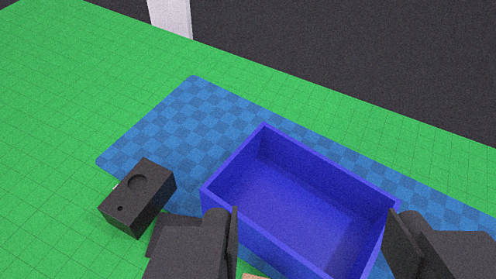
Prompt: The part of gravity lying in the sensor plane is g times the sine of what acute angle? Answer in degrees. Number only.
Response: 38

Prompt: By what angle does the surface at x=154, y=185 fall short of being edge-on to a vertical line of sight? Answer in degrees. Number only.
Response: 89

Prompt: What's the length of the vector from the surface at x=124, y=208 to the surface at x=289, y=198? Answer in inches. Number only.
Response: 9.3

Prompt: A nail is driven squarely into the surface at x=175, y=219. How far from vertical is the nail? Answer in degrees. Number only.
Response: 0

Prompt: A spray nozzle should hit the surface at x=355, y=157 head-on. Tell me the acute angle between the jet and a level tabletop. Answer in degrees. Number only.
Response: 89

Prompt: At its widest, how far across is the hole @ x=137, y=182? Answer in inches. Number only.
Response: 1.0

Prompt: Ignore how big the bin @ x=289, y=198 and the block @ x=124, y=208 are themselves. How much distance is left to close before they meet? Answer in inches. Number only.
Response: 2.2

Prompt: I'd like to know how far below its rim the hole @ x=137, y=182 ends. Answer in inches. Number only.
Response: 0.3

